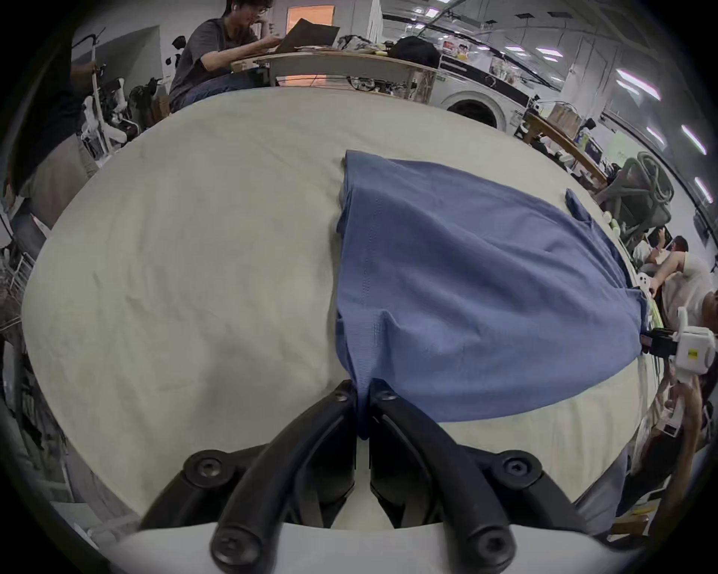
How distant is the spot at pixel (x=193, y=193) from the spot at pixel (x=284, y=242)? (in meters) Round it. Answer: 0.13
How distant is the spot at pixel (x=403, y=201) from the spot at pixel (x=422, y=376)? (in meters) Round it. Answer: 0.13
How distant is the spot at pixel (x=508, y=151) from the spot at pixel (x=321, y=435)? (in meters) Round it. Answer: 0.68
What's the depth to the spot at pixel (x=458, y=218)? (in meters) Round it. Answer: 0.18
